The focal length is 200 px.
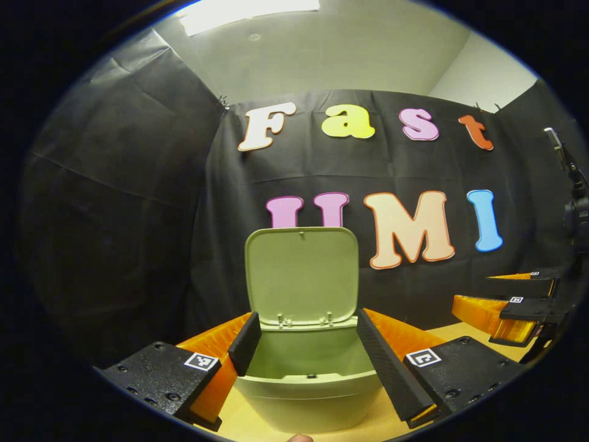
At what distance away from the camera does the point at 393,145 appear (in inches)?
27.24

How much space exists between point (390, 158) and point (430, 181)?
0.636 feet

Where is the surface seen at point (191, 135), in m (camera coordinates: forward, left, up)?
(0.692, 0.451, 0.416)

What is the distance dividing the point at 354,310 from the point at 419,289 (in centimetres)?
44.4

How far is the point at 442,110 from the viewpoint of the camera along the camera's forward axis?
63.7cm

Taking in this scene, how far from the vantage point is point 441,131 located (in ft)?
2.07

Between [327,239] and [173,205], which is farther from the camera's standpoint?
[173,205]

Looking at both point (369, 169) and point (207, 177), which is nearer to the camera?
point (369, 169)

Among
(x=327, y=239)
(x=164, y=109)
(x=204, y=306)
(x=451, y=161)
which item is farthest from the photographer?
(x=204, y=306)

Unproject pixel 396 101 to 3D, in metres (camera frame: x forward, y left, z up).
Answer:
(0.715, -0.500, 0.692)

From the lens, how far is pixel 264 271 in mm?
323

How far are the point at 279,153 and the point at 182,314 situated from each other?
2.877 feet

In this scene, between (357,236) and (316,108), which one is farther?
(316,108)

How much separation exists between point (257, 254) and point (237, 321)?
20.0cm

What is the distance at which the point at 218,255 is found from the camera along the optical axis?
0.78 m

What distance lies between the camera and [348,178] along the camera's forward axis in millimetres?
702

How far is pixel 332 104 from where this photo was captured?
786 millimetres

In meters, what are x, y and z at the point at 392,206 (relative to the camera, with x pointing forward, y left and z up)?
(0.642, -0.351, 0.061)

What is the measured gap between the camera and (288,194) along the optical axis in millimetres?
754

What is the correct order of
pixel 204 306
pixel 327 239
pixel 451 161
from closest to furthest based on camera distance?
1. pixel 327 239
2. pixel 451 161
3. pixel 204 306

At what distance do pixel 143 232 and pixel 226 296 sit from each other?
0.46m

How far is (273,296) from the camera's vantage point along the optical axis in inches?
12.60

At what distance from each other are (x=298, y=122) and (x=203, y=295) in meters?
0.98
